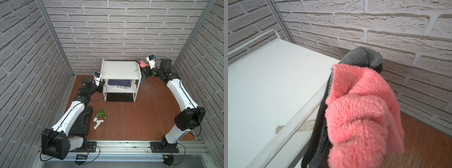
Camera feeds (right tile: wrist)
In camera coordinates, the cloth located at 360,108 has a depth of 59mm.
In camera coordinates, the surface at 295,71 has a depth of 178mm.
In camera coordinates, the surface at 340,92 has a depth of 68mm.
In camera coordinates, the surface at 426,64 has a depth of 281mm.
